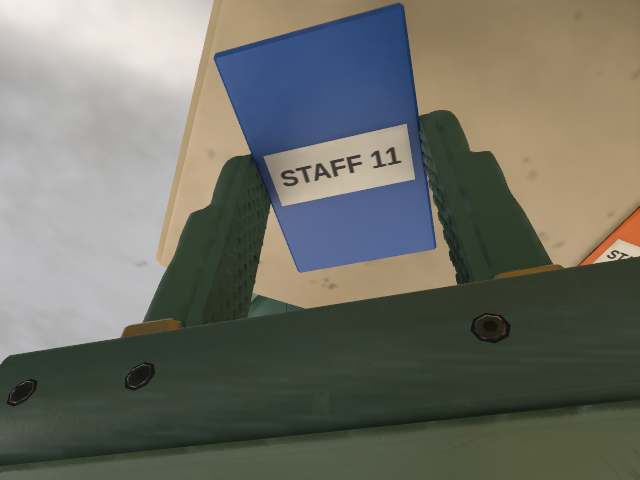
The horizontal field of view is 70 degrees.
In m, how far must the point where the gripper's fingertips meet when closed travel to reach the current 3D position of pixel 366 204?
0.018

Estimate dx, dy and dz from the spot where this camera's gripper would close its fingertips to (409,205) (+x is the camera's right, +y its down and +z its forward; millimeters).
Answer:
(24, 14, 7)

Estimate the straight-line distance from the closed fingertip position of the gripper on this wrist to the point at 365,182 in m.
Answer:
0.011

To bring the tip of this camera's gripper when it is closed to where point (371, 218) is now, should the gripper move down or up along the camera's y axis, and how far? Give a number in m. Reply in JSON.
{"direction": "down", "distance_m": 0.019}

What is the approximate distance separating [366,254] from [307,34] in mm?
81

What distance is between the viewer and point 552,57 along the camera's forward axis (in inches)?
7.64

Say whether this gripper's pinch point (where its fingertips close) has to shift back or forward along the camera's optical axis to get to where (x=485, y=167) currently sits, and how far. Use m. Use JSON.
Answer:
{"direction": "back", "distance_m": 0.043}

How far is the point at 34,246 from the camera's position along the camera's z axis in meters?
1.451

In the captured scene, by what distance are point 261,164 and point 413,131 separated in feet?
0.162

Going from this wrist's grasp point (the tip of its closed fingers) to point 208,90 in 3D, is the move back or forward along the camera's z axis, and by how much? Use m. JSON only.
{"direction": "forward", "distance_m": 0.058}

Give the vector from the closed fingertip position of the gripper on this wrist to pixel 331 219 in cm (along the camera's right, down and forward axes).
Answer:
(-0.2, 1.9, 1.1)

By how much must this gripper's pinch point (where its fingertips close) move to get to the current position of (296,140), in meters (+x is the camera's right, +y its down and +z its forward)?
(-0.014, -0.005, -0.007)

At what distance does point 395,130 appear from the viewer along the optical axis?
0.139m

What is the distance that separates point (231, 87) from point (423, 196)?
7.1 cm

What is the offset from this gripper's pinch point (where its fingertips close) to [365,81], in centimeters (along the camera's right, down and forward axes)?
(0.7, -1.9, -2.0)

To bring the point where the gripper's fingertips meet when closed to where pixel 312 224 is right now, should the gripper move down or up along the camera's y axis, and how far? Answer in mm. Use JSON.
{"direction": "down", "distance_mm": 21}

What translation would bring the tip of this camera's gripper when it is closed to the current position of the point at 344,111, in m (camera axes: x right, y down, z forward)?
(0.001, -0.012, -0.014)

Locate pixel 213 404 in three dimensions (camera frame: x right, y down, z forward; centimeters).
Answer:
(-1.4, 2.2, 6.0)

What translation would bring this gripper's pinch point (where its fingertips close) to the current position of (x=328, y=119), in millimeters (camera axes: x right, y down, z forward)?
(-4, -10, -12)

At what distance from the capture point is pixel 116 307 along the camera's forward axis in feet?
5.315
